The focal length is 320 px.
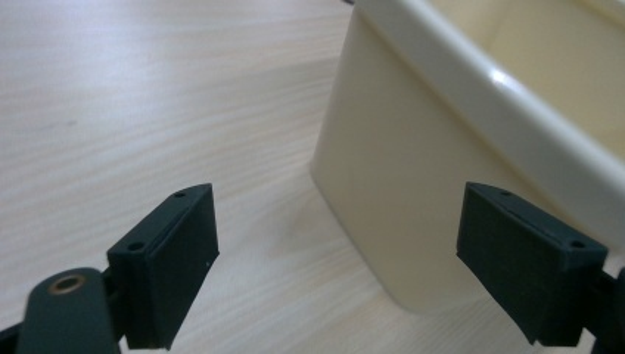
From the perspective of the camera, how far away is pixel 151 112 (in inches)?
9.72

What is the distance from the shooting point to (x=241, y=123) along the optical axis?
0.857 feet

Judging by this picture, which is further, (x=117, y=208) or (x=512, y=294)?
(x=117, y=208)

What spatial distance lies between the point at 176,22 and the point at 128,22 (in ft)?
0.138

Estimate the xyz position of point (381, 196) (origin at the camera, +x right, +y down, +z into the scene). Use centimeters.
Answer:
(3.9, 1.1, 18.3)

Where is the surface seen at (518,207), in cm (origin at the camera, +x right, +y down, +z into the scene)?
(5.2, 0.7, 8.0)

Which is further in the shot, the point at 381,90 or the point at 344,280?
the point at 344,280

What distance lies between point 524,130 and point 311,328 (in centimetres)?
14.9

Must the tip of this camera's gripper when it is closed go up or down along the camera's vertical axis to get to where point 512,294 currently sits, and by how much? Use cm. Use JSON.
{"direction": "down", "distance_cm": 2.1}

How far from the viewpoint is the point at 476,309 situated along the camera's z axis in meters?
0.215

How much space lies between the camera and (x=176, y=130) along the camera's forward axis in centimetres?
24.3

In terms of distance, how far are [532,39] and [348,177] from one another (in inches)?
6.23

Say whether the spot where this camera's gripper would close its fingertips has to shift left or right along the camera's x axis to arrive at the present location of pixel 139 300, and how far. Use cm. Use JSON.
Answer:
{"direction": "left", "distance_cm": 4.4}

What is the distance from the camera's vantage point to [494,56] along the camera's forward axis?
0.237 meters

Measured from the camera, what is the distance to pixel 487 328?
0.209 meters

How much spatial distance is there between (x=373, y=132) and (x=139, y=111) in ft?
0.604

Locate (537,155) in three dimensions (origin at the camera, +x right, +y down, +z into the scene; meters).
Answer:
(0.074, -0.007, 0.104)

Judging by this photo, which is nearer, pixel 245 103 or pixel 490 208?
pixel 490 208

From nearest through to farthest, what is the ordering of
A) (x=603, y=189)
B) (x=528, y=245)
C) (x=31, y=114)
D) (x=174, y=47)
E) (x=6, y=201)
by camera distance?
(x=528, y=245)
(x=603, y=189)
(x=6, y=201)
(x=31, y=114)
(x=174, y=47)

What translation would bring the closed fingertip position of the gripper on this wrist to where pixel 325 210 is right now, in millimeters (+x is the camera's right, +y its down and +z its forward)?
(-1, 16, 119)

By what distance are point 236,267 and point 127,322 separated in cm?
13.5

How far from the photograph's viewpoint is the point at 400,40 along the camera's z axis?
0.128 meters

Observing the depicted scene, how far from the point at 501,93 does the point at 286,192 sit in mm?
157

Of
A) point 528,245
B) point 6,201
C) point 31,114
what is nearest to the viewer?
point 528,245

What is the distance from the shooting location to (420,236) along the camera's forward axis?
0.551 ft

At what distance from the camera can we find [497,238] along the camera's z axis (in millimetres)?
81

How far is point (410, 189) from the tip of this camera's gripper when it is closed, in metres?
0.063
